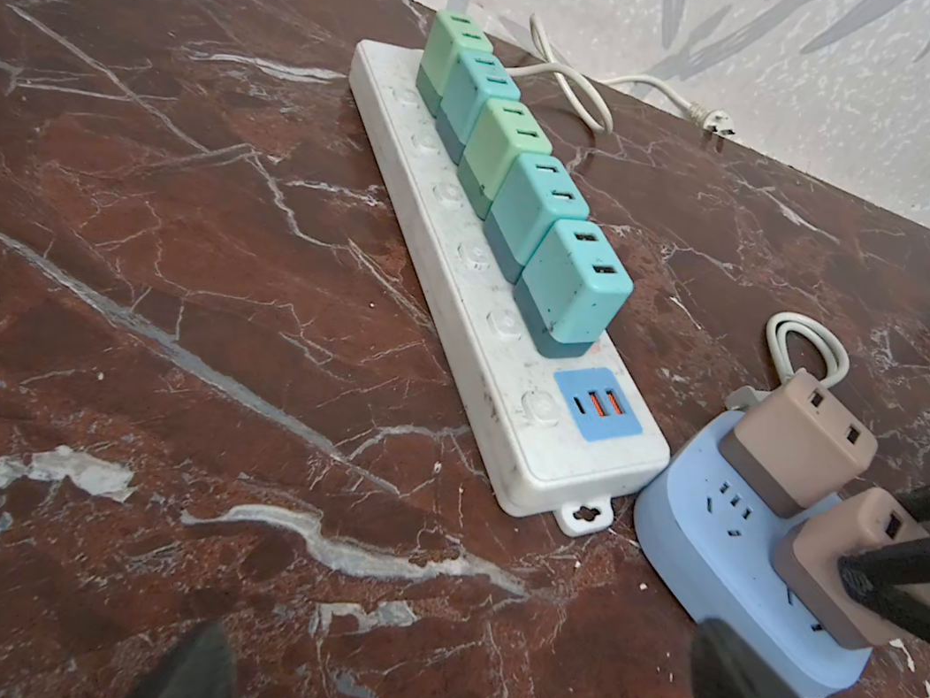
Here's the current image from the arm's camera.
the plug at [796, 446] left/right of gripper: right
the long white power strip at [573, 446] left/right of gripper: right
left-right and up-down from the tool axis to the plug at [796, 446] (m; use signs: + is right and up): (0.141, -0.068)
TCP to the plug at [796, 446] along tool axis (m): 0.135
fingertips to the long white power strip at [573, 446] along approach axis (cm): 13.4
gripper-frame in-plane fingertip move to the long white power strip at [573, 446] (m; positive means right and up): (0.048, -0.066)
